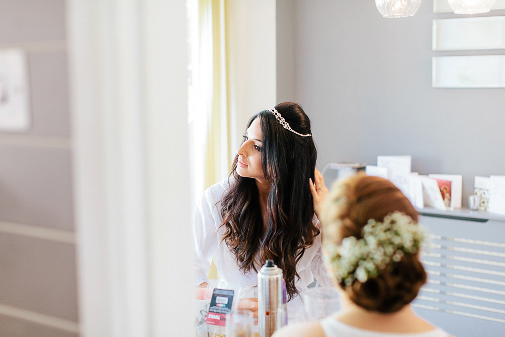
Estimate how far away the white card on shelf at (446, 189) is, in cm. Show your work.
Edges: (451, 174), (451, 209)
Actual span ≈ 22.7 cm
Span in the image = 209 - 174 = 35 px
Focal length ≈ 480 px
Depth = focal length * actual span / span in the image = 480 * 22.7 / 35 = 311.3 cm
